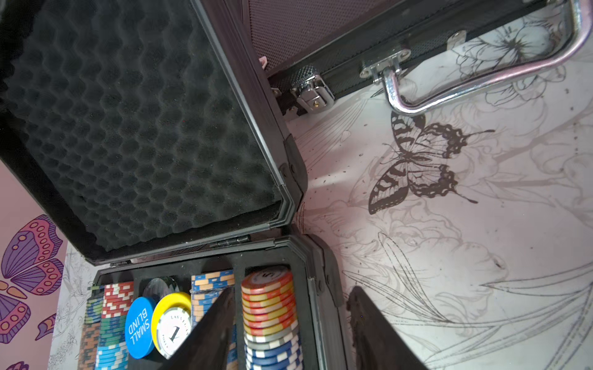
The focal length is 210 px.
[INFO] the handle at 515,72 along-axis offset from the jaw tips: 8.1 cm.
[INFO] alignment offset from the gripper axis to the handle at 515,72: Right by 13.8 cm, up by 8.7 cm.
